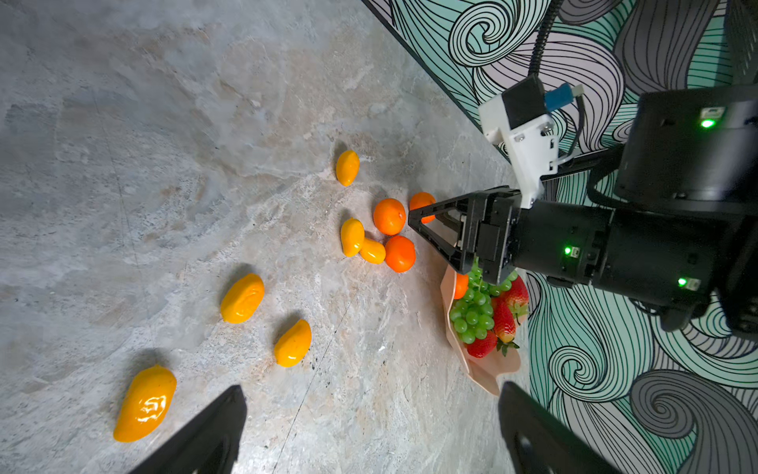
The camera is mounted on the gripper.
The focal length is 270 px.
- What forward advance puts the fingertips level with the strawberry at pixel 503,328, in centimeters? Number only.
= 24.4
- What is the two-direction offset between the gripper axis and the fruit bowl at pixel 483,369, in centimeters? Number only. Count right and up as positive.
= [16.8, -25.8]
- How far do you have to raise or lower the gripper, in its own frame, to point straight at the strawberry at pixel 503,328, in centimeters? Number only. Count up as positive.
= -20.5
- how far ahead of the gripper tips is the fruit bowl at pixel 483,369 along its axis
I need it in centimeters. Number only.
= 21.8
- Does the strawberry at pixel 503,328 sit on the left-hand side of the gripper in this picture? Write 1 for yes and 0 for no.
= 0
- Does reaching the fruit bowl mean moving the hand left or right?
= right
